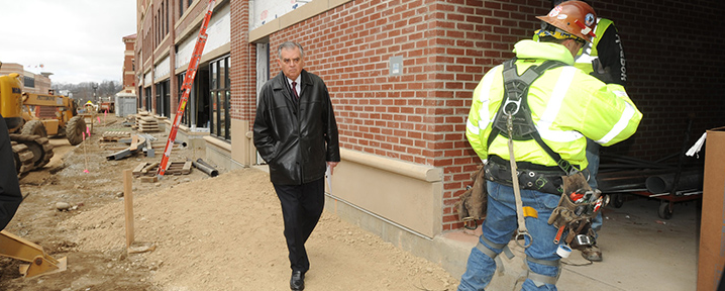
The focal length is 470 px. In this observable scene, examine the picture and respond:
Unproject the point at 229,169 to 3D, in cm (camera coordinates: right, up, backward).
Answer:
(-346, -62, -1216)

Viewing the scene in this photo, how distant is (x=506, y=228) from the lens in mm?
3005

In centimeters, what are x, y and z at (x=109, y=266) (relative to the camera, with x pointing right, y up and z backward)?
(-281, -134, -515)

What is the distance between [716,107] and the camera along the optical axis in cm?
687

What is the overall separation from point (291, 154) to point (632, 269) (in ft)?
9.61

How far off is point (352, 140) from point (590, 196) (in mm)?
3552

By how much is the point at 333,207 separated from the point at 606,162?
3.48 m

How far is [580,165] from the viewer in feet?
8.98

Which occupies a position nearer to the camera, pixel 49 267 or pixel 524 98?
pixel 524 98

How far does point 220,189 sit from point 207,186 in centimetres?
46

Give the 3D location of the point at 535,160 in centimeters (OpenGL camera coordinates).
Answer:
(100, -8, -274)

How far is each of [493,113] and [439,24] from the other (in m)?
1.69

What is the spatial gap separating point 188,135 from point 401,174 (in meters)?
13.8

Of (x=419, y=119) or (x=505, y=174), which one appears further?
(x=419, y=119)

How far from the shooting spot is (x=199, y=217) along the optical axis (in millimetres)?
6485

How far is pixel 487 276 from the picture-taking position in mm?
3063

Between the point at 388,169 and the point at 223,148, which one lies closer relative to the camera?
the point at 388,169

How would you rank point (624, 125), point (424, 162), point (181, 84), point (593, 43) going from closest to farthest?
point (624, 125)
point (593, 43)
point (424, 162)
point (181, 84)

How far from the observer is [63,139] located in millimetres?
23412

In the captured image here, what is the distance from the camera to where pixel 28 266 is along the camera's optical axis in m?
4.78

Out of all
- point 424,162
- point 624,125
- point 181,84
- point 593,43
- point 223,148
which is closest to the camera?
point 624,125

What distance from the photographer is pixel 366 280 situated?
436 centimetres

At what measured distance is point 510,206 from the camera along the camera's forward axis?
115 inches
